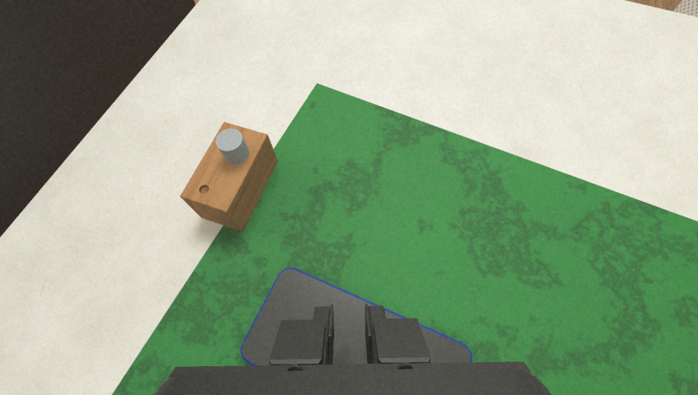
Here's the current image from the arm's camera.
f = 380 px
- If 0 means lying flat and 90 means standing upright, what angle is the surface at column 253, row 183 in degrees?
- around 90 degrees
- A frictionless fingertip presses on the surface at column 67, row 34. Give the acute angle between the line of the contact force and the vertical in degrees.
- around 90 degrees
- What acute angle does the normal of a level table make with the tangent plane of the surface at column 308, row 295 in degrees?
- around 90 degrees
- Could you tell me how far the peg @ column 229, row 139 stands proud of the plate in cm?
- around 2 centimeters
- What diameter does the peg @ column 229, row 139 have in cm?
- around 2 centimeters
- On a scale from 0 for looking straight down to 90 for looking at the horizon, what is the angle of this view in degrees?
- around 25 degrees
